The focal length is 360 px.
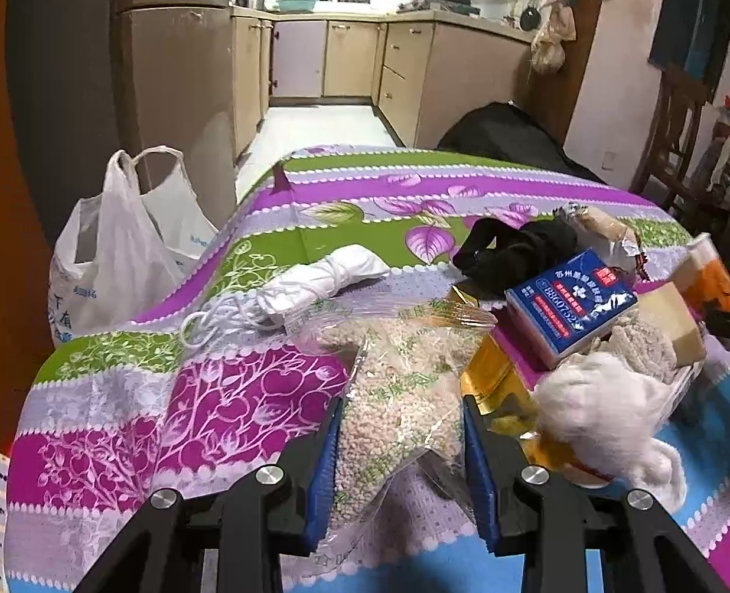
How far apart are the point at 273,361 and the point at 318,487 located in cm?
12.1

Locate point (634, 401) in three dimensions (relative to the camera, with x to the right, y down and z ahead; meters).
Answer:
(0.101, 0.040, 0.106)

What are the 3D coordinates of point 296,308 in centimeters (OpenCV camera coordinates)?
(-3.8, 0.6, 19.6)

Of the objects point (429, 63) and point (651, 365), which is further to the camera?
point (429, 63)

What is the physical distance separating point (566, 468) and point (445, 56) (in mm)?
1592

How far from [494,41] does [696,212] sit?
114.4 cm

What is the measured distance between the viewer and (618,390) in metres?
0.110

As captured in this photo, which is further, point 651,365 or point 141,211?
point 141,211

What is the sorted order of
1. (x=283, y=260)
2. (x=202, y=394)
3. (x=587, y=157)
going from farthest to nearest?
(x=587, y=157)
(x=283, y=260)
(x=202, y=394)

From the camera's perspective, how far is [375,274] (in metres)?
0.230

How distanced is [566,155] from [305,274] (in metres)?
1.544

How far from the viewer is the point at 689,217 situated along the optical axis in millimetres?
1066

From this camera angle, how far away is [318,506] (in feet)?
0.230

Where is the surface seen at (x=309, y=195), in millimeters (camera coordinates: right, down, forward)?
(-52, -93, 325)

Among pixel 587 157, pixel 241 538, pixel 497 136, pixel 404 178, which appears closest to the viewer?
pixel 241 538

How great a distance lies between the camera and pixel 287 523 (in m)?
0.061

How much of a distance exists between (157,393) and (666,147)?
2.044m

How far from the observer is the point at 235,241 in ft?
0.896

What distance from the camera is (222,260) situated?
0.260m

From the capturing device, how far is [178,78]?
0.607 metres

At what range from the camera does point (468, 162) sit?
0.423m

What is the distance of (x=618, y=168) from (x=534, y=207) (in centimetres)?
154.8

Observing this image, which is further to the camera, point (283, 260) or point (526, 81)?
point (526, 81)
